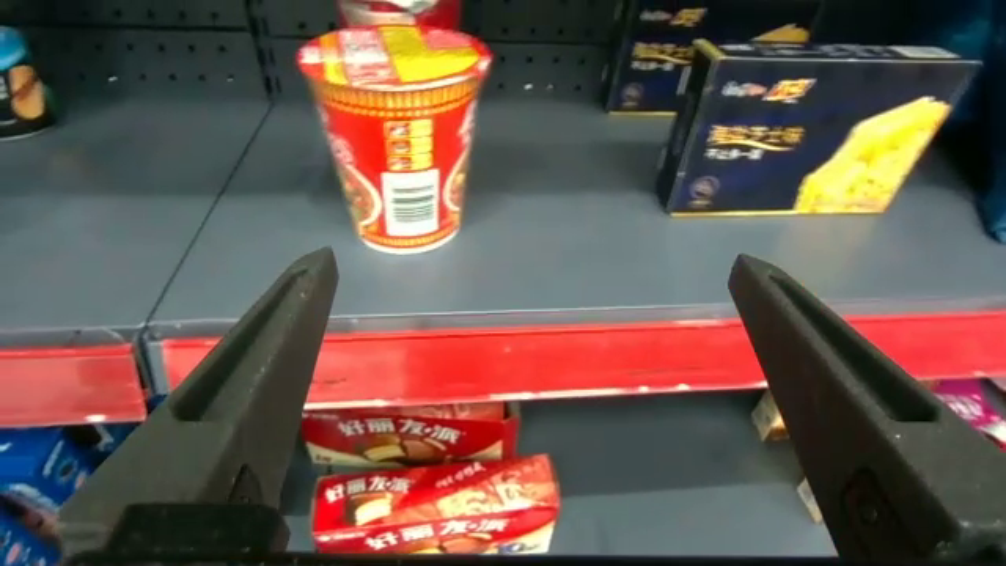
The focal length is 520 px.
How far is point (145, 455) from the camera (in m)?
0.064
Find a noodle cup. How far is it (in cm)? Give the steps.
Location: (396, 134)
Edge pixels: (320, 116), (470, 145)
Apparent size = sqrt((470 - 320)^2 + (145 - 116)^2) = 153 px
Actual size ≈ 7.8 cm
Distance from the camera = focal length * actual size / apparent size = 520 * 7.8 / 153 = 26.5 cm
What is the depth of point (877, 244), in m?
0.334
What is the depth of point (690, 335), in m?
0.277
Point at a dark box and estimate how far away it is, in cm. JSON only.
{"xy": [810, 128], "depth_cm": 31.7}
